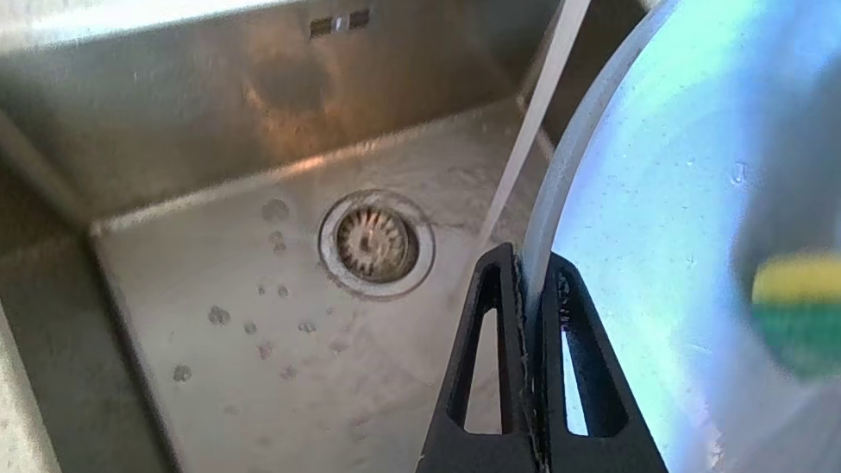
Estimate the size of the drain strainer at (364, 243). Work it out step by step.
Actual size ≈ 11.8 cm
Edges: (319, 243), (433, 243)
Size in the image = 433 - 319 = 114 px
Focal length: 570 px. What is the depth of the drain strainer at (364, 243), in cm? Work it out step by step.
Distance from the camera = focal length * actual size / size in the image = 570 * 11.8 / 114 = 59.0 cm
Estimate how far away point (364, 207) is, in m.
0.600
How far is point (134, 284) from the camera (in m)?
0.508
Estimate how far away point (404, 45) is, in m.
0.514
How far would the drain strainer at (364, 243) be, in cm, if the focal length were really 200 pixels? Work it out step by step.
Distance from the camera = focal length * actual size / size in the image = 200 * 11.8 / 114 = 20.7 cm
